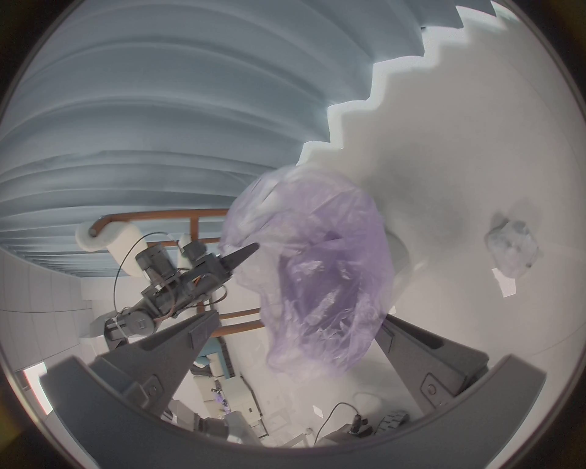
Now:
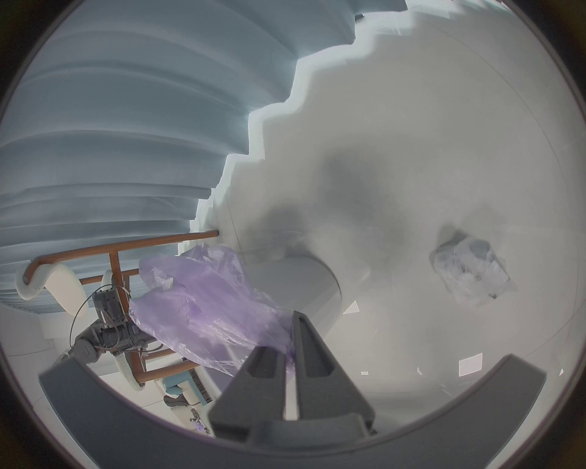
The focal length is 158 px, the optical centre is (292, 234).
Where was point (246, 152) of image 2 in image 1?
[328, 140]
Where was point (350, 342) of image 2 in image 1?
[408, 313]
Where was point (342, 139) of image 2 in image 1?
[417, 137]
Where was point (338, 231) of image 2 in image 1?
[411, 212]
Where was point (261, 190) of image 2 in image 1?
[339, 174]
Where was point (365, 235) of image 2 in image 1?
[433, 216]
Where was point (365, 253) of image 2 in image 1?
[432, 231]
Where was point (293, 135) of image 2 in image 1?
[373, 129]
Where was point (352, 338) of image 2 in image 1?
[410, 308]
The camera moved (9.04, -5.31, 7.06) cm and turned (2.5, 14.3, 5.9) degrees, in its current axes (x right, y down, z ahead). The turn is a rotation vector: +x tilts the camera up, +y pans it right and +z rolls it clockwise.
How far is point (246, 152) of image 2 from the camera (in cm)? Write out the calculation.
Same point in image 1: (328, 140)
Lens distortion: too large to triangulate
Depth: about 40.1 cm
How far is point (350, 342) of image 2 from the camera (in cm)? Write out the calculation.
Same point in image 1: (408, 313)
Lens distortion: too large to triangulate
Depth: about 28.5 cm
